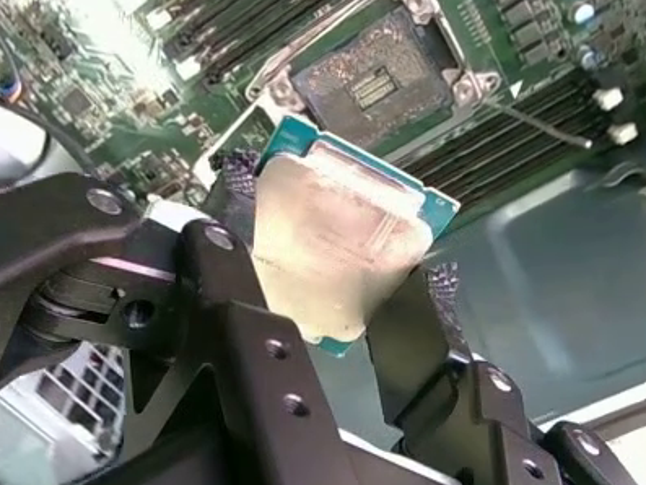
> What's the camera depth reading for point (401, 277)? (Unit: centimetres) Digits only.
15.3
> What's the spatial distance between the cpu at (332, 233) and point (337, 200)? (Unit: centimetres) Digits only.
0.8
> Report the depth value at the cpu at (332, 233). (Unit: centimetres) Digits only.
14.6
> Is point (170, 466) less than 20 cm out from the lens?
yes
